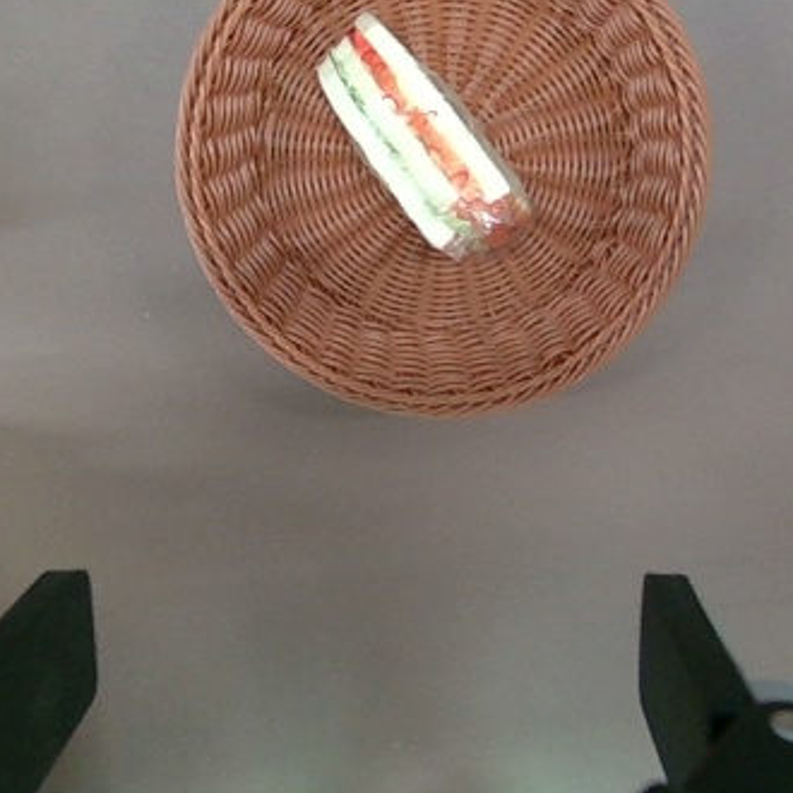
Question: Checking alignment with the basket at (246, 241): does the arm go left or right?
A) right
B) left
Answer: B

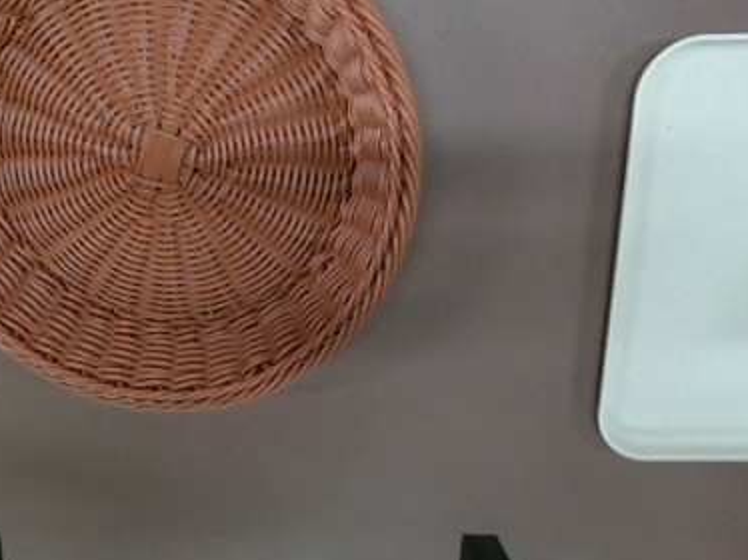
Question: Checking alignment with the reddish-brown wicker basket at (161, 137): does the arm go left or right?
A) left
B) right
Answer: A

